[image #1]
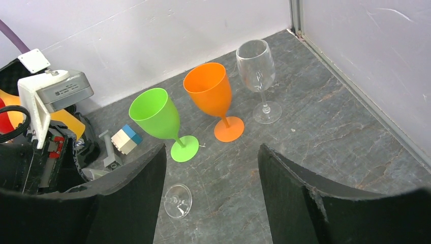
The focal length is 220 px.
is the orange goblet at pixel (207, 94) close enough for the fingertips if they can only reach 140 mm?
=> No
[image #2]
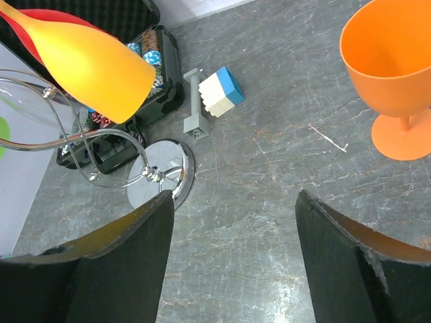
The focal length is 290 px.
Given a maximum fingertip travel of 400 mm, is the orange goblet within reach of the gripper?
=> Yes
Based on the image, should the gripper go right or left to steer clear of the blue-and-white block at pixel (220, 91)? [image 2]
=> right
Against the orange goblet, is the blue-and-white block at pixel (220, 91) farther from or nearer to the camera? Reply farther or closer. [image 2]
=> farther
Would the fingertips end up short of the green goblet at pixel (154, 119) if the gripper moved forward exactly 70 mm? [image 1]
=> Yes
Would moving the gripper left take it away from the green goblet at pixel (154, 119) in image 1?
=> No
